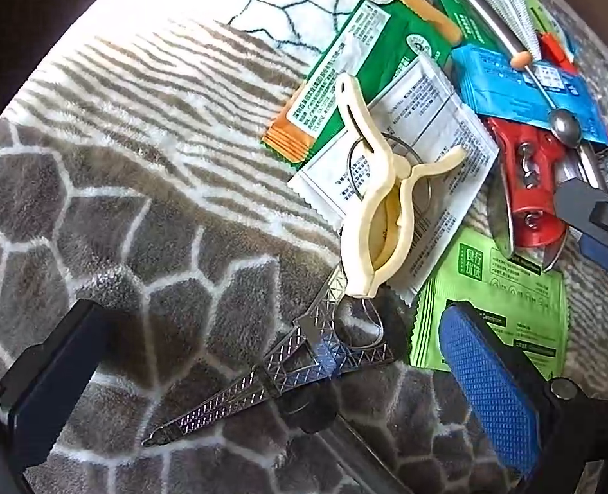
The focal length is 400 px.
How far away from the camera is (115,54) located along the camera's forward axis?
0.433 feet

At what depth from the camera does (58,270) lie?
108 mm

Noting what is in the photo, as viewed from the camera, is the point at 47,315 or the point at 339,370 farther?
the point at 339,370

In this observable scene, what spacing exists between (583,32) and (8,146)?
27.09 inches

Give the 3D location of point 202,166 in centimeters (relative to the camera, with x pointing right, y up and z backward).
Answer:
(-3.6, 2.8, -13.7)

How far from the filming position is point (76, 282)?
0.358 feet

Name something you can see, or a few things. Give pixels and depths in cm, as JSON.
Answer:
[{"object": "metal tower-shaped ornament", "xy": [270, 381], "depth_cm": 12.7}, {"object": "cream clothes peg", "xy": [379, 201], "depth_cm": 14.3}, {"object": "white sachet", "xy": [418, 124], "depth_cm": 17.2}, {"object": "patterned blanket", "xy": [160, 239], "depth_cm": 12.4}]

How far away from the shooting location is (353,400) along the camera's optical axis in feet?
0.45

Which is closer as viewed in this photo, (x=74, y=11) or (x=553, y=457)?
(x=553, y=457)

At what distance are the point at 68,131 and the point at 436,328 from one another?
6.42 inches

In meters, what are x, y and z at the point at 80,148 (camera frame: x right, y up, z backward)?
(-0.078, 0.032, -0.119)

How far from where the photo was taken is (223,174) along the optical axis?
5.48 inches

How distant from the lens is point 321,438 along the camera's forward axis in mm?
124

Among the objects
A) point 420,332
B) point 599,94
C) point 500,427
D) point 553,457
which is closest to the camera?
point 553,457

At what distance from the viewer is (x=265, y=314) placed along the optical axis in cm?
13.3

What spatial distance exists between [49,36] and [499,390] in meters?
0.75

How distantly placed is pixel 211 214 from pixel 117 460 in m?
0.09

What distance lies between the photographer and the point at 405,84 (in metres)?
0.17
